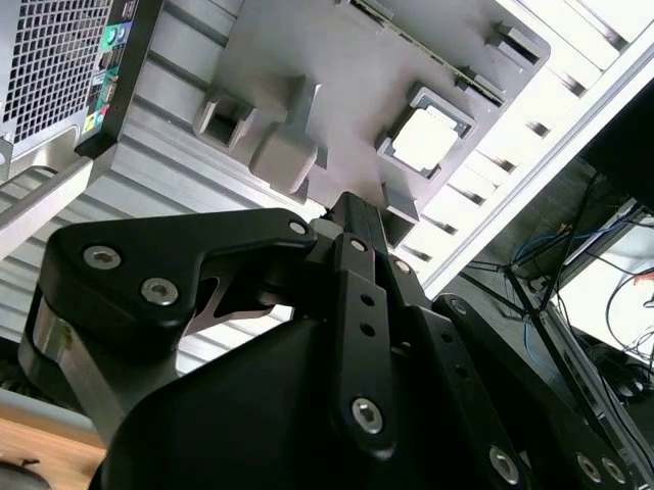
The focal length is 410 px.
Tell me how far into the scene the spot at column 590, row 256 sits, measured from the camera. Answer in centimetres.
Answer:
125.5 cm, roughly.
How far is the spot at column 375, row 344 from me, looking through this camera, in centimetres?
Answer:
I'd say 8.0 cm.
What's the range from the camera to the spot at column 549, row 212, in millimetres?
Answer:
1341 mm.
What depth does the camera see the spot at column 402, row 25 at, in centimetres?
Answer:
Maybe 29.8 cm.
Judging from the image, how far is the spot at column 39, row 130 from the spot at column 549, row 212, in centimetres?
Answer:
It's about 143.2 cm.
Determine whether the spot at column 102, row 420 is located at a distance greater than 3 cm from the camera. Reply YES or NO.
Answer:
YES.
